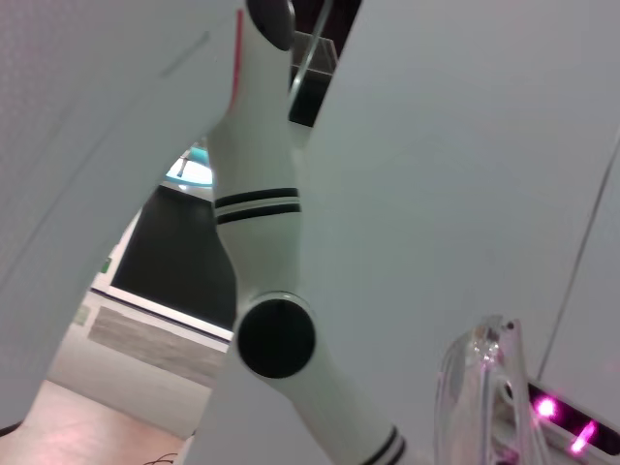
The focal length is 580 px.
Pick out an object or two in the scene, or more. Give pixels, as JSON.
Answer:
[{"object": "clear glasses", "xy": [480, 397]}]

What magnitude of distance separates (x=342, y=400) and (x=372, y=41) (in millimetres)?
543

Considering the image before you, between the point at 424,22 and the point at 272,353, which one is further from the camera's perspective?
the point at 424,22

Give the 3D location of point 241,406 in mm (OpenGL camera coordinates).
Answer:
(-98, -224, -769)

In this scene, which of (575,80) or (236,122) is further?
(575,80)

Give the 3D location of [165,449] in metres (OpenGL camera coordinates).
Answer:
(-0.623, -0.881, -2.429)

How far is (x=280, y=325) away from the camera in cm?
42.2

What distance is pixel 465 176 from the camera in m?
0.763

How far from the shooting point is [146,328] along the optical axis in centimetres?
387.1

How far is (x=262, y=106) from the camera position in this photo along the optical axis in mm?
419

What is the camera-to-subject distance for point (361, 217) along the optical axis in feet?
2.539

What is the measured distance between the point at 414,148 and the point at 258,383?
0.372 metres

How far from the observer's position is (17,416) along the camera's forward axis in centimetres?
27.9

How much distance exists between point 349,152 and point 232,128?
38.6cm

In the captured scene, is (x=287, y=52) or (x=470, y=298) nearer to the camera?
(x=287, y=52)

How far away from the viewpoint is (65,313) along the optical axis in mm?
283

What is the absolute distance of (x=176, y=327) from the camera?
4.074 metres

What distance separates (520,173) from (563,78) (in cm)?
13.7
